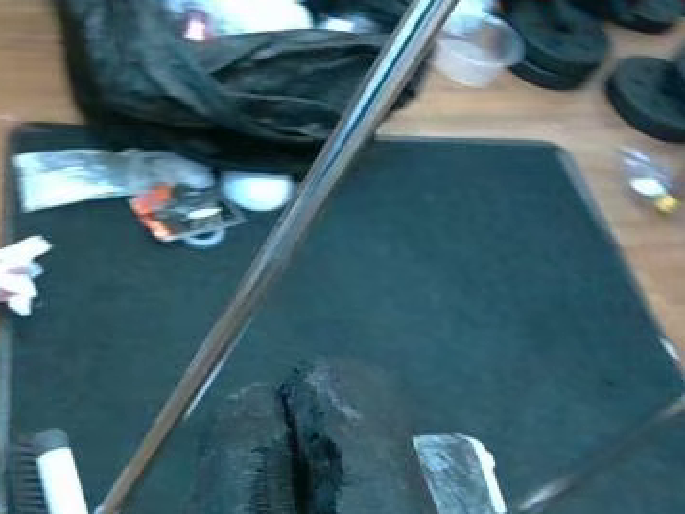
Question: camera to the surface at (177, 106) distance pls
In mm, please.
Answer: approx. 873 mm

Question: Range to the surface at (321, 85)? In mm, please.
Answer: approx. 992 mm

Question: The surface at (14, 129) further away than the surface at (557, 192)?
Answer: no

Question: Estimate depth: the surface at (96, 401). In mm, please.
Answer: approx. 802 mm

